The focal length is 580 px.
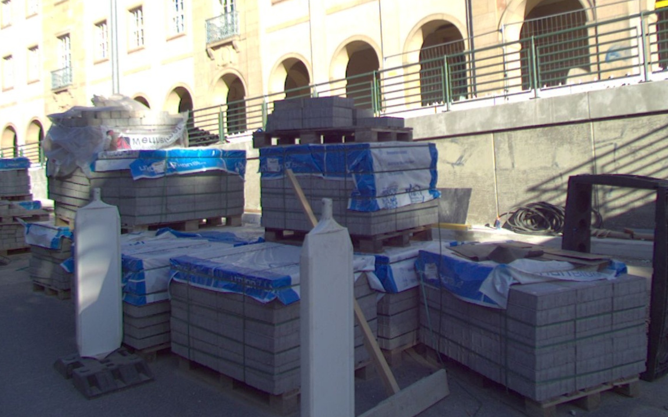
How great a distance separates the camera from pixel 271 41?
75.0 ft

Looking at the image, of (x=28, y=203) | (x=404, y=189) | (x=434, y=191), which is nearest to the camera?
(x=404, y=189)

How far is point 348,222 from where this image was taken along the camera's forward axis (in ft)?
43.8

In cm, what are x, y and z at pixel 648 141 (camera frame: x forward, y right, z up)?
(948, 533, 109)

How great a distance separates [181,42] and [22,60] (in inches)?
627

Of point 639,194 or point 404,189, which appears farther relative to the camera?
point 639,194

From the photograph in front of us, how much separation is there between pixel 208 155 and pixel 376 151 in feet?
7.21

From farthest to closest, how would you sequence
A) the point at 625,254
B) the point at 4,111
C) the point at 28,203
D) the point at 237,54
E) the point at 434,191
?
the point at 4,111 → the point at 237,54 → the point at 28,203 → the point at 625,254 → the point at 434,191

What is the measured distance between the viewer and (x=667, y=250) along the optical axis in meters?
8.78

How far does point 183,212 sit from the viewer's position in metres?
5.48

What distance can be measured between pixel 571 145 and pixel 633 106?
1.29 m

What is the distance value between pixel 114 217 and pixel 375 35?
15625mm

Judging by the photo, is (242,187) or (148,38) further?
(148,38)

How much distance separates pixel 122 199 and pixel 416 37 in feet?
50.0

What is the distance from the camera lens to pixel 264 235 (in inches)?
381

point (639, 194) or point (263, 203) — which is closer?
point (263, 203)

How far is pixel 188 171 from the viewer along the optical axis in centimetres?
554

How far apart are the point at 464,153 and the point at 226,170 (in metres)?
7.17

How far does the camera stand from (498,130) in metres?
11.3

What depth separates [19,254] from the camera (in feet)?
32.5

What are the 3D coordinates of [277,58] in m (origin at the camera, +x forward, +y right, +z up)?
(22.73, -2.23, 5.79)

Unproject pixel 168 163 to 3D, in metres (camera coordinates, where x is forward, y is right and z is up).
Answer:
(5.34, -1.50, 0.40)

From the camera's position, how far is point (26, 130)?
36.6 m
